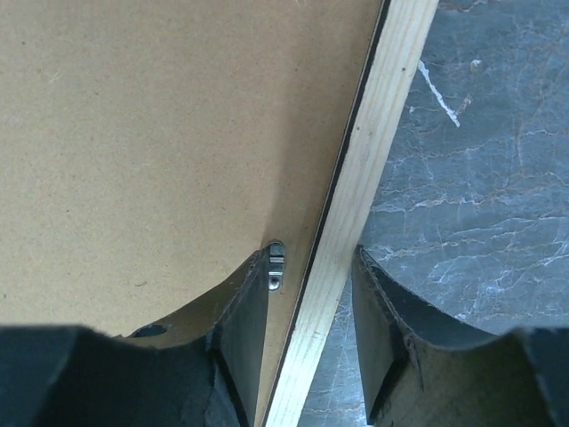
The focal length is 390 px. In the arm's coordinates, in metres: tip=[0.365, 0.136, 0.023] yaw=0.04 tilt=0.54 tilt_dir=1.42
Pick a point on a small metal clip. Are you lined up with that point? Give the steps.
Small metal clip: at (275, 246)
Going straight down, the gripper lands at: (309, 257)
Offset right in the picture ≈ -0.013 m
Offset up in the picture ≈ 0.004 m
Picture right, in the arm's axes = (cos(yaw), sin(yaw)) = (cos(0.04), sin(0.04)) = (0.999, 0.040)
Picture up, in the arm's axes = (-sin(yaw), cos(yaw)) = (-0.040, 0.999)
Move = offset right * picture right + offset up * picture up = -0.013 * (0.999, 0.040) + 0.004 * (-0.040, 0.999) = (-0.013, 0.003) m
New position = tip + move = (0.365, 0.136) + (-0.013, 0.003) = (0.352, 0.139) m
Length of the move = sqrt((-0.013)^2 + 0.003^2) = 0.013 m
Lined up (within 0.02 m)? 0.013 < 0.02, so yes
